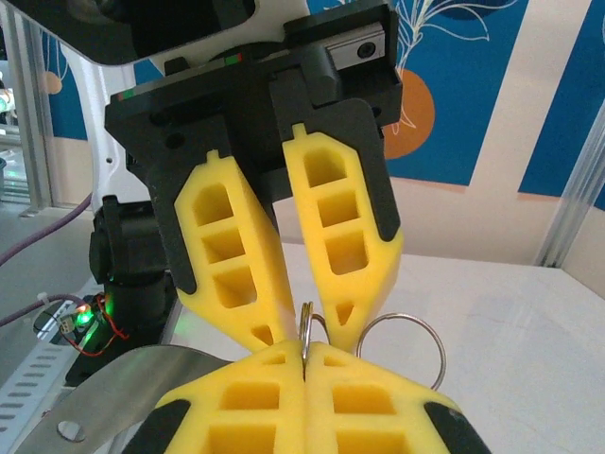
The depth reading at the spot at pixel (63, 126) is 63.1 centimeters.
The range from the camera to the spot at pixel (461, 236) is 77.3 centimeters.
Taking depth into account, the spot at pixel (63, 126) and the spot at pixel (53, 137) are 2.9 centimeters apart.
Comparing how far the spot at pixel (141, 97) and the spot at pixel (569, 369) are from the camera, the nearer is the spot at pixel (141, 97).
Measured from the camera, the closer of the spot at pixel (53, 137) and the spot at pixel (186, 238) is the spot at pixel (186, 238).
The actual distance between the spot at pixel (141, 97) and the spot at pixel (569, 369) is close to 56.1 centimeters.
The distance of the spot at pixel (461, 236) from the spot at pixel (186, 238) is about 76.4 centimeters.
